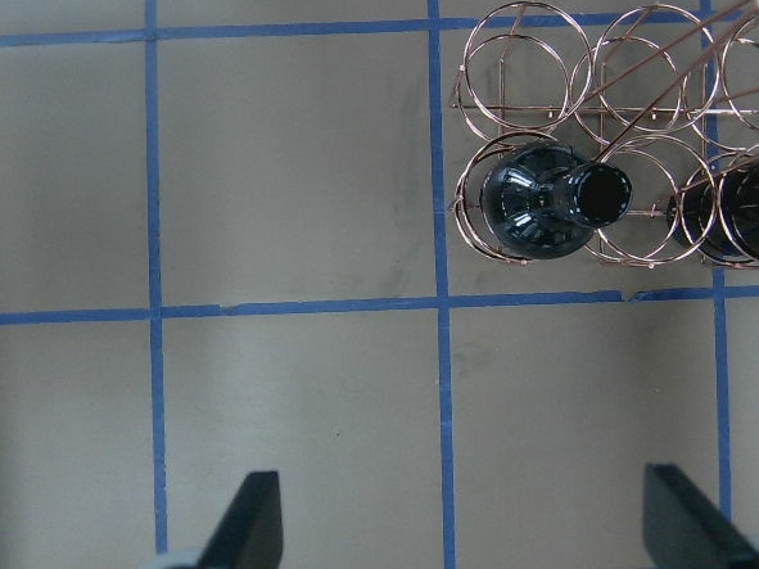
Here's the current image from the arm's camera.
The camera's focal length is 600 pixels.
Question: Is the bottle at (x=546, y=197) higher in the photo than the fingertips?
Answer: Yes.

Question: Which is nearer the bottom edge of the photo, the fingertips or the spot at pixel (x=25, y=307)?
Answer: The fingertips are closer to the bottom edge than the spot at pixel (x=25, y=307).

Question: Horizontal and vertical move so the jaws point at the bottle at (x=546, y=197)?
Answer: The offset is 57 millimetres to the right and 74 millimetres up.

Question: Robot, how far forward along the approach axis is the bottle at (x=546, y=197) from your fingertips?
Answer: 160 millimetres.

